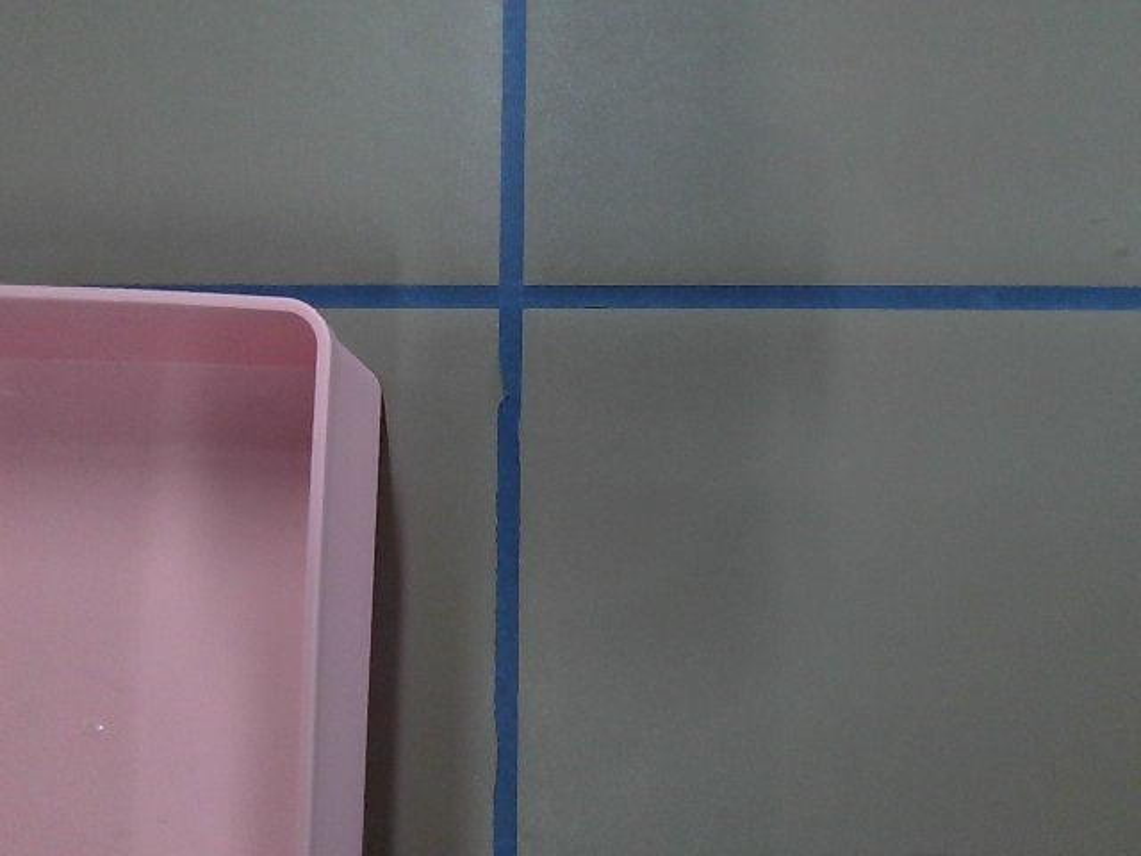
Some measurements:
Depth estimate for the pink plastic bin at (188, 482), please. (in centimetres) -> 35.1 centimetres.
